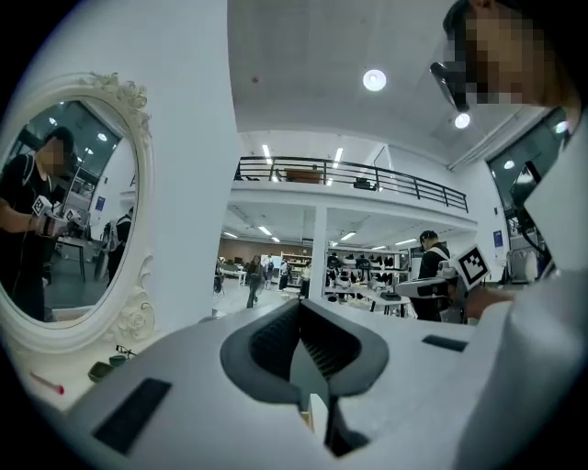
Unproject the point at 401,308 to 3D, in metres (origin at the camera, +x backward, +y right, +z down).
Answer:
(-1.647, 1.606, 1.179)

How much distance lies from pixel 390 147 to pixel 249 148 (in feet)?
17.801

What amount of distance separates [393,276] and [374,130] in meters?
4.230

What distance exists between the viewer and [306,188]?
108.21 inches

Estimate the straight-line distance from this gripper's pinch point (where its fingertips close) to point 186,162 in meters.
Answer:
0.711

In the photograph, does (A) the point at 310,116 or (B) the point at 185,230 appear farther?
(A) the point at 310,116

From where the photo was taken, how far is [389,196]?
105.76 inches

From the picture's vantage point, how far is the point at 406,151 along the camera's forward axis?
346.1 cm

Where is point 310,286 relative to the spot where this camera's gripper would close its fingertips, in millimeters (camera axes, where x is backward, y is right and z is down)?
(-2369, 246, 980)

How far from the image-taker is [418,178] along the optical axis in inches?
120.55

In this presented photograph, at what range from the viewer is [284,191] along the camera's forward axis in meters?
2.813

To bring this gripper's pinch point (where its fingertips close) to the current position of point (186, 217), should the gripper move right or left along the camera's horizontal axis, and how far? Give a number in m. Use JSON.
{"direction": "left", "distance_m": 0.519}

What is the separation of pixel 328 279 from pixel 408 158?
4495 mm

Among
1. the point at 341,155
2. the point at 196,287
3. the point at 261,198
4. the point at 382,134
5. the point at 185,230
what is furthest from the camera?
the point at 341,155

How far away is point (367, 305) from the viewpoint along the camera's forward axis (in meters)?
2.751

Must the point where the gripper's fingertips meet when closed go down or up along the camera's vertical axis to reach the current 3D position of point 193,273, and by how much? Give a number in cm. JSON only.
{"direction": "down", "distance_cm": 16.4}

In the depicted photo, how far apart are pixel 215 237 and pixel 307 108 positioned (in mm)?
4315

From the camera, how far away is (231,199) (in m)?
2.868

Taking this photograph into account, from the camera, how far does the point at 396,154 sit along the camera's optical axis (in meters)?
3.440

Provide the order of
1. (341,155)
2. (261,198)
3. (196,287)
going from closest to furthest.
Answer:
1. (196,287)
2. (261,198)
3. (341,155)

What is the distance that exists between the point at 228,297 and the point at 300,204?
3.886 m

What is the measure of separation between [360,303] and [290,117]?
5.232 metres

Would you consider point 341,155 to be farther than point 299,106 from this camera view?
Yes

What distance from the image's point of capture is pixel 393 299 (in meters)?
1.689

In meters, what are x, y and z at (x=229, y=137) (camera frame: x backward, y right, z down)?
(-0.801, -0.470, -0.663)

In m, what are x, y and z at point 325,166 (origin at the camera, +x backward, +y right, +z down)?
(-3.126, 0.705, -1.581)
